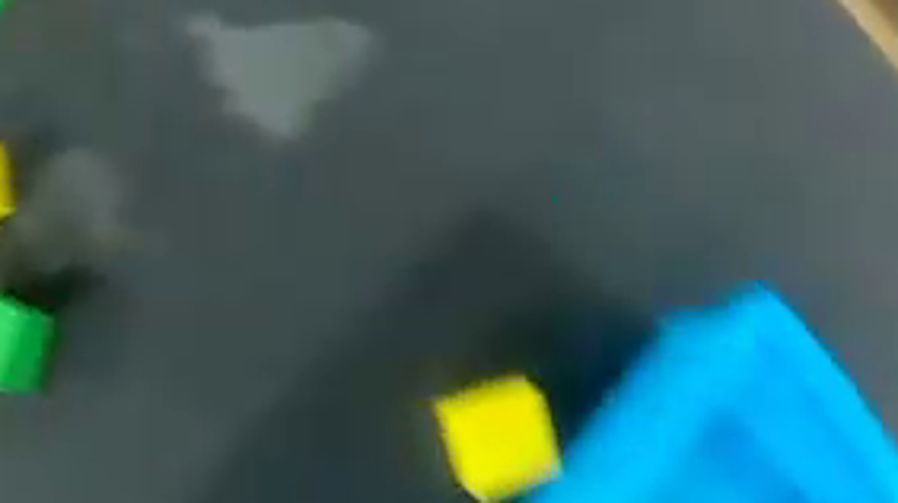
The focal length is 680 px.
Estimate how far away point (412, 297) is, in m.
0.240
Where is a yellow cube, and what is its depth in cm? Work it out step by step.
Position in the image: (495, 428)
Edge pixels: (450, 456), (553, 422)
Apparent size = sqrt((553 - 450)**2 + (456 - 422)**2) = 108 px
True size ~ 3.4 cm
Distance from the camera = focal length * true size / apparent size = 680 * 3.4 / 108 = 21.4 cm
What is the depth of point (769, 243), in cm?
26.1
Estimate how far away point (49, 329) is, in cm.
21.7
